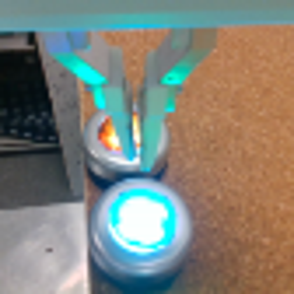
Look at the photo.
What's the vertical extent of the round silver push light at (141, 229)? 4.3 centimetres.
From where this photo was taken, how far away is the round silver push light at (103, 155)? 27.1 centimetres.
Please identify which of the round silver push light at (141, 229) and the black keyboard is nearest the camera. The round silver push light.
